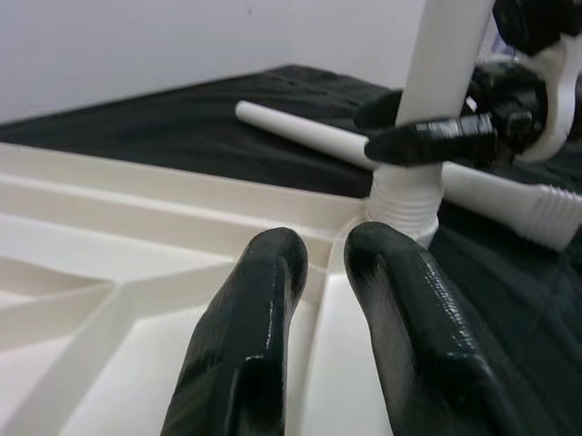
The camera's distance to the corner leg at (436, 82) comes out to 21.0 centimetres.
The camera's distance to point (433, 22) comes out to 19.6 centimetres.
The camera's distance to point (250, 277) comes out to 7.0 centimetres.
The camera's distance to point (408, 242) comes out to 8.0 centimetres.
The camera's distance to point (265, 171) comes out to 38.4 centimetres.
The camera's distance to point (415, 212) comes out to 25.8 centimetres.
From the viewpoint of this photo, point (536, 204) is 29.2 centimetres away.
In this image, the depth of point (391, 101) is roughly 26.6 centimetres.
